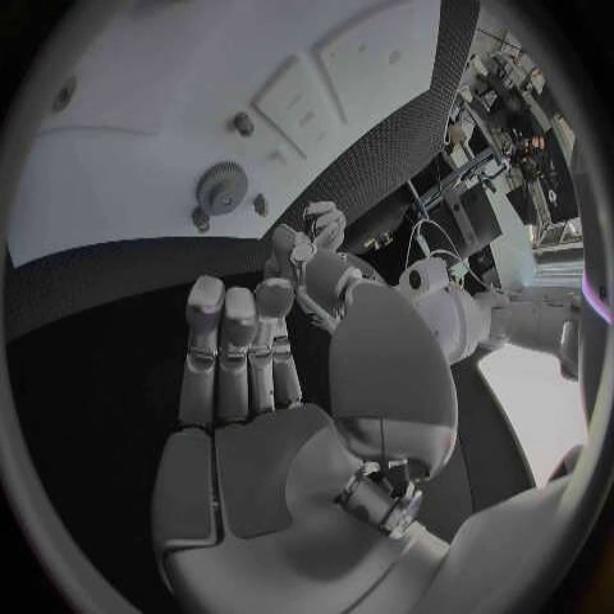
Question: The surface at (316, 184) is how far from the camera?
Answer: Maybe 28.4 cm.

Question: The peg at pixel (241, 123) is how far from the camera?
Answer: Maybe 11.0 cm.

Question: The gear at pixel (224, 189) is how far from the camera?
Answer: Maybe 15.7 cm.

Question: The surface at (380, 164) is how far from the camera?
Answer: Maybe 31.4 cm.

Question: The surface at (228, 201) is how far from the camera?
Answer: Maybe 17.2 cm.

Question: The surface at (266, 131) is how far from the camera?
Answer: Maybe 13.9 cm.

